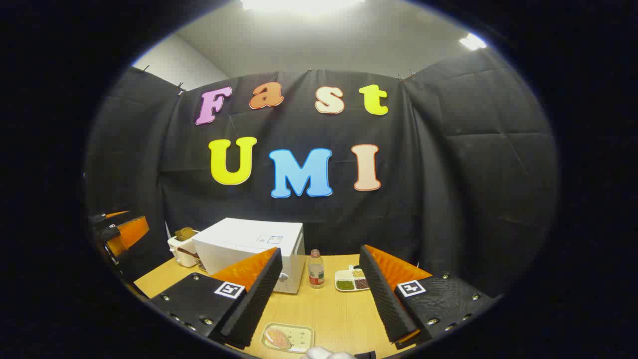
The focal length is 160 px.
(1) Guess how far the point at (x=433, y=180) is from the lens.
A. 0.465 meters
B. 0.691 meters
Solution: B. 0.691 meters
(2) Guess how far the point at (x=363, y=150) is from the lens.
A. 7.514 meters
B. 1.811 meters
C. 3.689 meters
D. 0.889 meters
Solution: D. 0.889 meters
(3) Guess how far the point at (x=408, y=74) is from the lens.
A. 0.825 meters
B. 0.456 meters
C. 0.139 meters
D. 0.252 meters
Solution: A. 0.825 meters
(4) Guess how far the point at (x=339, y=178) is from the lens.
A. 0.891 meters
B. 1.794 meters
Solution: A. 0.891 meters
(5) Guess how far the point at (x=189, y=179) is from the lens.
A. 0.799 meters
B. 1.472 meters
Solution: A. 0.799 meters
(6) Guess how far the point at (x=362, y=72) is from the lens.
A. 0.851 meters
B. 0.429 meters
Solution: A. 0.851 meters
